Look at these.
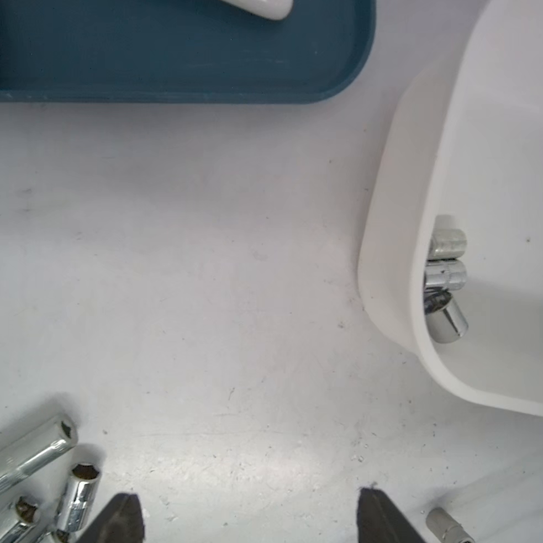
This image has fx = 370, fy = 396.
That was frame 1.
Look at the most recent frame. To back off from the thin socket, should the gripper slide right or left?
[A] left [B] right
[B] right
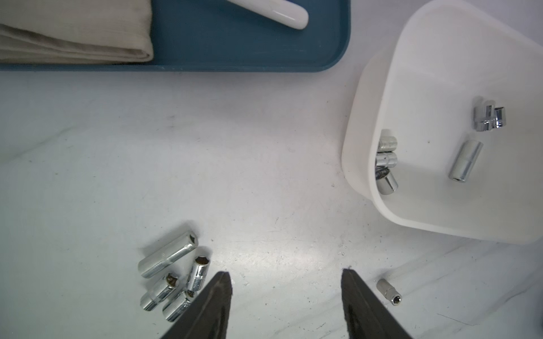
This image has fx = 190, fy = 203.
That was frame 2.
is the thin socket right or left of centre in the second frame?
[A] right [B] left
[B] left
